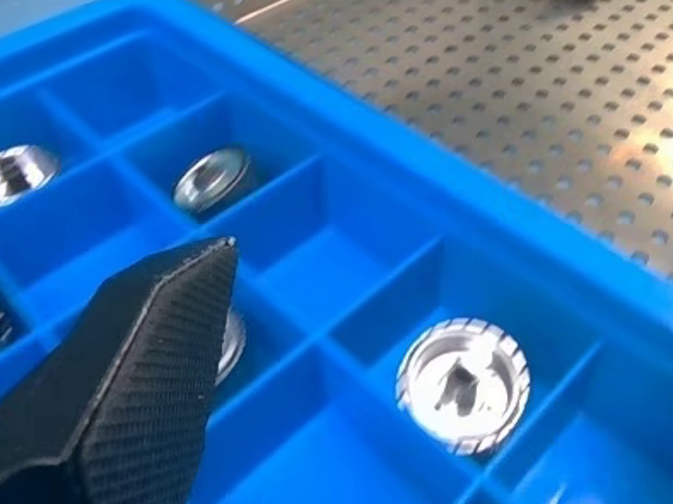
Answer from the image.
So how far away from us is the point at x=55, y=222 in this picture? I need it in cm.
Approximately 24.0cm.
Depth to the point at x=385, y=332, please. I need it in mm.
Approximately 208mm.
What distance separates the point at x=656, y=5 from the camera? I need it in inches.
Approximately 14.4in.
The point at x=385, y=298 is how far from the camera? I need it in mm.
Approximately 200mm.
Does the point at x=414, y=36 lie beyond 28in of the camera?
Nope.
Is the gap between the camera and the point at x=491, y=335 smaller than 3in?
Nope.
